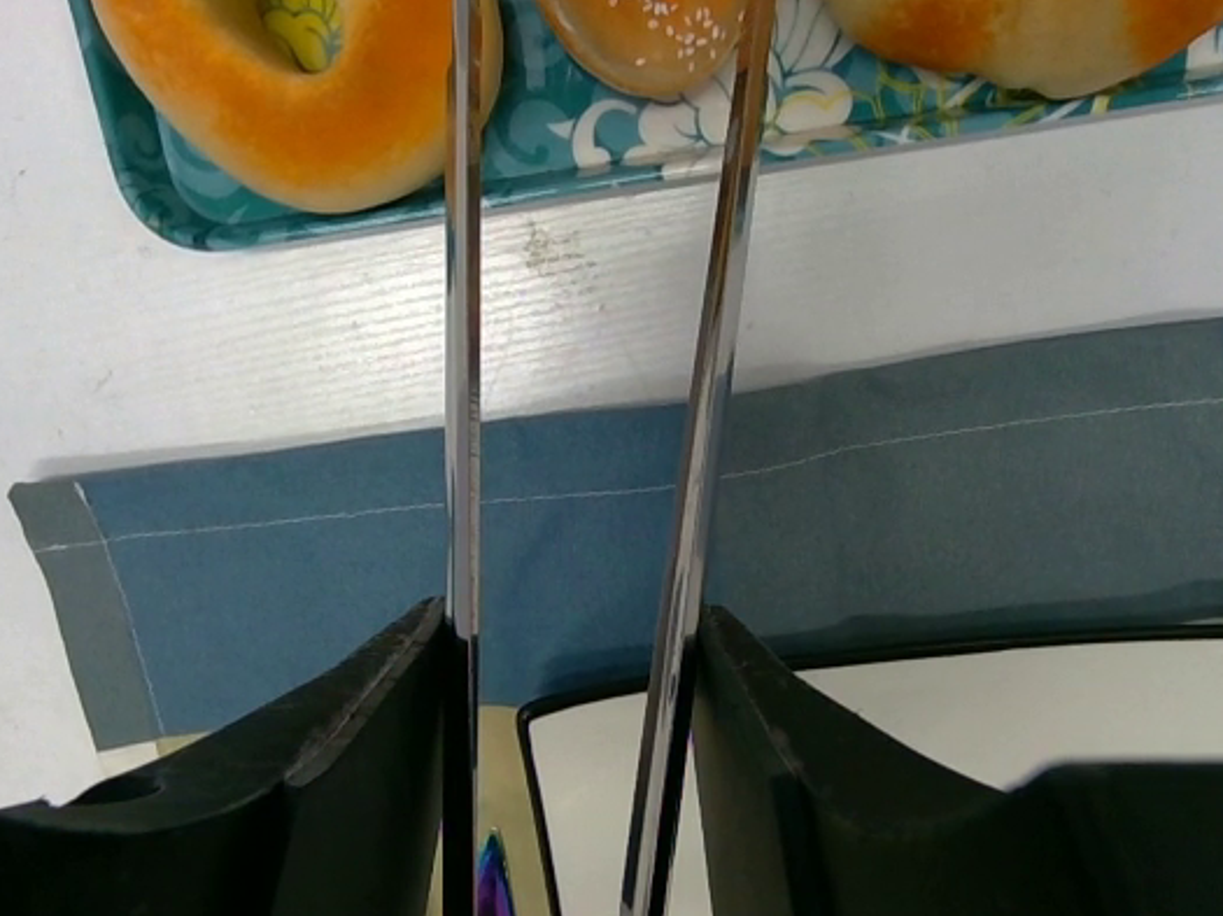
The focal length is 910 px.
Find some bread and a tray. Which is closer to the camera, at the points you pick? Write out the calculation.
Bread: pixel (343, 138), depth ≈ 20.0 cm
Tray: pixel (564, 138), depth ≈ 22.8 cm
Depths: 20.0 < 22.8
Closer: bread
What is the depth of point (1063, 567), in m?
0.245
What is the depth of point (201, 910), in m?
0.057
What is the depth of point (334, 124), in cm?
19.9
